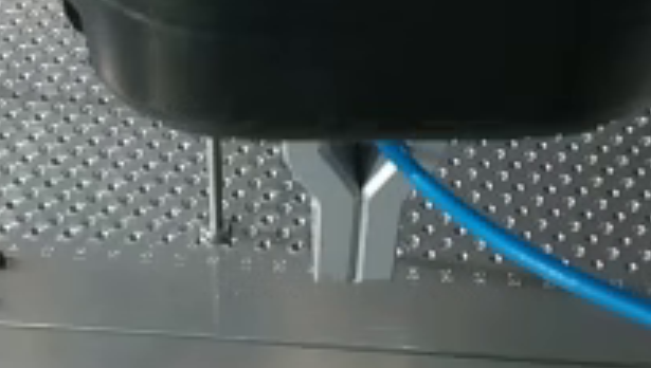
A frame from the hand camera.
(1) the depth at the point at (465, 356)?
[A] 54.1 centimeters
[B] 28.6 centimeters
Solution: [A]
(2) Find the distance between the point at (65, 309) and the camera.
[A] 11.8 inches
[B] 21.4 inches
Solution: [B]
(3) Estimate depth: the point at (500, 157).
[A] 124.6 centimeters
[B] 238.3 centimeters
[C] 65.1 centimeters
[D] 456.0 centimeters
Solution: [C]
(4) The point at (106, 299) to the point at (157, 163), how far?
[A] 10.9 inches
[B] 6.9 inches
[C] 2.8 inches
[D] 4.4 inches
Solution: [D]
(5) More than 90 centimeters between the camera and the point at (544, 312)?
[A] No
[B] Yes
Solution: [A]
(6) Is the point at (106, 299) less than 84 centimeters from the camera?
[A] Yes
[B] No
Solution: [A]
